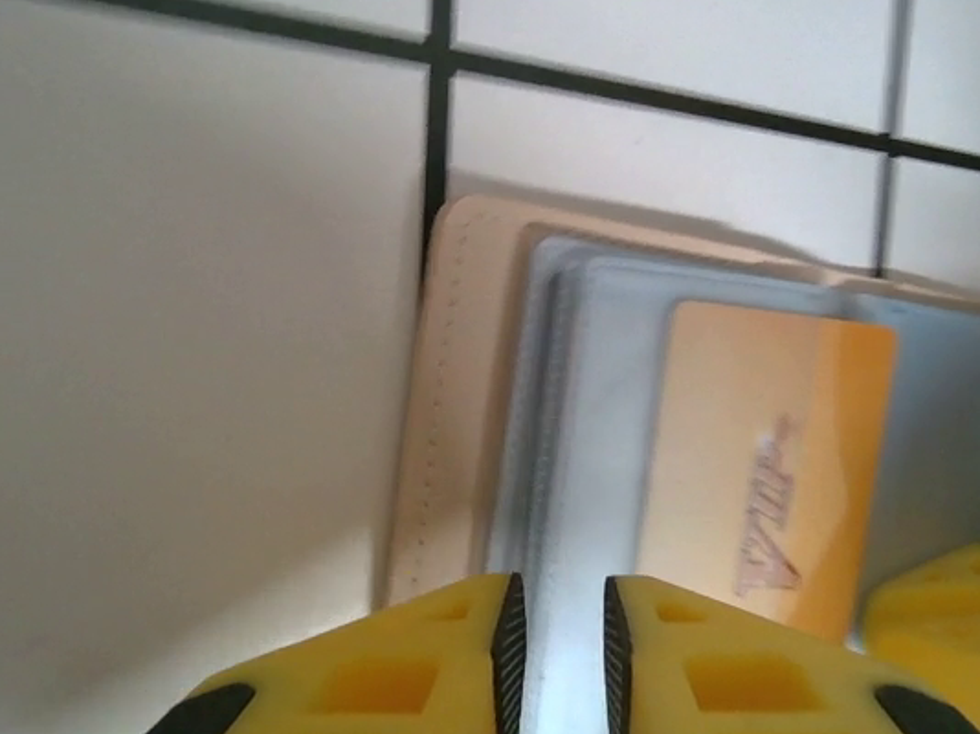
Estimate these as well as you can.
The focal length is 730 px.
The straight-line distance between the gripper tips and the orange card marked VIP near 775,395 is 6 cm.
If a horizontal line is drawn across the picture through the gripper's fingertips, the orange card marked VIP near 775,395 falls above it.
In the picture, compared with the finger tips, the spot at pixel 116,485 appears higher.
